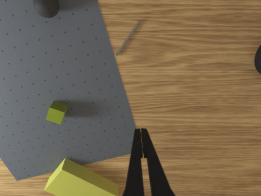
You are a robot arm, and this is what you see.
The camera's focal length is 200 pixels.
How far back from the lens is the block at 56,112?
38.7 cm

Range to the ball at 46,4?
29.6 cm

Checking: how far is the box at 81,184 from my camera right now?
46.7 cm

what depth is the point at 32,163 at
47.9 cm

Compared with the point at 106,64, is the point at 107,176 farther from the camera?
Yes

